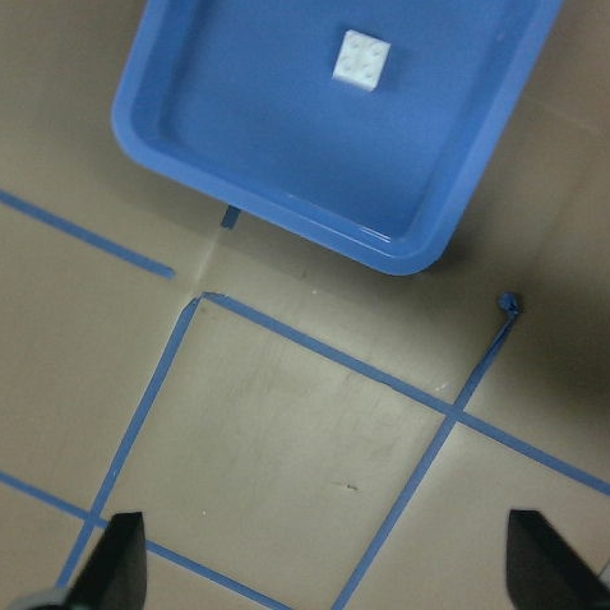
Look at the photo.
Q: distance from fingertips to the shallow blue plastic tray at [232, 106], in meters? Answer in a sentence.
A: The gap between the jaw tips and the shallow blue plastic tray is about 0.366m.
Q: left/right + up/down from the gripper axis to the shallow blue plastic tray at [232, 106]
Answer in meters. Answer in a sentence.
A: The alignment correction needed for the shallow blue plastic tray at [232, 106] in the tool frame is 0.053m left and 0.176m up.
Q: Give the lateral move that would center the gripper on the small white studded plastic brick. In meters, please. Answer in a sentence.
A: The lateral move that lines the hand up with the small white studded plastic brick is 0.043m right.
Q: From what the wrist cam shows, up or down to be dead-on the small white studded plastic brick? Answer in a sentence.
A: In this camera frame, the fingers aim at the small white studded plastic brick once they move up.
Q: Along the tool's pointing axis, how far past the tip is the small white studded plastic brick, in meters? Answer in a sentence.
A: Along the gripper's pointing direction, the small white studded plastic brick lies ahead of the fingertips by 0.289m.
